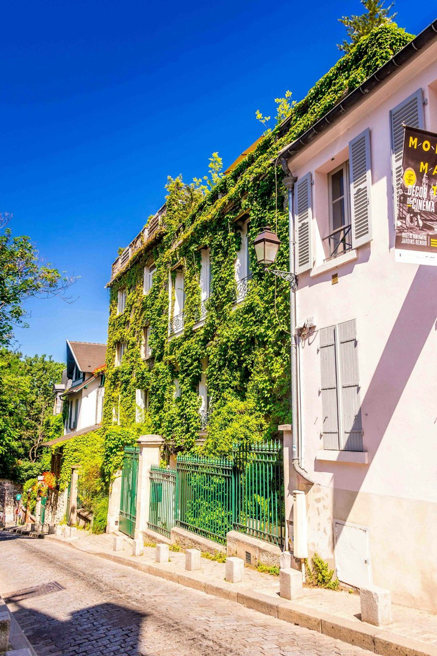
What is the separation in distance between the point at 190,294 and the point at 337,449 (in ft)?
30.7

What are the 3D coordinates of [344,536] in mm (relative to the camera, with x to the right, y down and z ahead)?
(1800, 2994, 7250)

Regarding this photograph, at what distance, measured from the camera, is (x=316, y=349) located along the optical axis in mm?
8414

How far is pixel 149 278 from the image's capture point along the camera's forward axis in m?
21.0

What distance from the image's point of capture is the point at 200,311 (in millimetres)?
15445

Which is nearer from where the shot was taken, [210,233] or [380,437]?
[380,437]

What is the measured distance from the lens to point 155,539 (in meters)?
12.9

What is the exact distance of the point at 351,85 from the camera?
32.7 feet

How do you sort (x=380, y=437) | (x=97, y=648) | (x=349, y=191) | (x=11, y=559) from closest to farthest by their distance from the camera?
1. (x=97, y=648)
2. (x=380, y=437)
3. (x=349, y=191)
4. (x=11, y=559)

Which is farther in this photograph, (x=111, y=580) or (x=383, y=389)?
(x=111, y=580)

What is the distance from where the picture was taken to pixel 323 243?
9.01 m

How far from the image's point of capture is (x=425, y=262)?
5.79 m

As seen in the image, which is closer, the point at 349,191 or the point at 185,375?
the point at 349,191

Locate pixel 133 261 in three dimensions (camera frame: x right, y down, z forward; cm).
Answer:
(-375, -293, 2230)

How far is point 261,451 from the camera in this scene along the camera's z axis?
939 cm

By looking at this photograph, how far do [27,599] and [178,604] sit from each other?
9.54 ft

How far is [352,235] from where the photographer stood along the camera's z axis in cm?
789

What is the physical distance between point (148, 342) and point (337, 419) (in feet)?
40.9

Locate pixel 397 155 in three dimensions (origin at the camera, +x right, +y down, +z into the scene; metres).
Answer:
(2.56, -2.45, 7.21)

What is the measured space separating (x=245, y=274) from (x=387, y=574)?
27.7 ft

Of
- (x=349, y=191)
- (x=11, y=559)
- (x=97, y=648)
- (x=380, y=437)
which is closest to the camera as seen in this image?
(x=97, y=648)

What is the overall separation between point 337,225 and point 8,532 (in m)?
29.4

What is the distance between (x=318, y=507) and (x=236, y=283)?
22.7 ft
